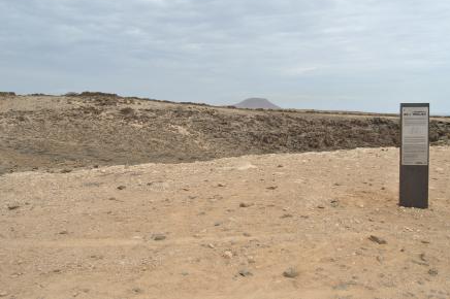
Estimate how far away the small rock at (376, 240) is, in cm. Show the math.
Endpoints: (368, 236), (386, 243)
True size ≈ 22.3 cm
Apparent size = √((386 - 368)² + (243 - 236)²) = 19 px
Focal length ≈ 480 px
Depth = focal length · true size / apparent size = 480 · 22.3 / 19 = 563.4 cm
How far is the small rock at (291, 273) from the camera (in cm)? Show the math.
Endpoints: (282, 273), (299, 273)
True size ≈ 16.9 cm
Apparent size = 299 - 282 = 17 px
Depth = focal length · true size / apparent size = 480 · 16.9 / 17 = 477.2 cm
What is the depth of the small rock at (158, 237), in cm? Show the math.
Endpoints: (151, 237), (166, 236)
True size ≈ 17.7 cm
Apparent size = √((166 - 151)² + (237 - 236)²) = 15 px
Depth = focal length · true size / apparent size = 480 · 17.7 / 15 = 566.4 cm
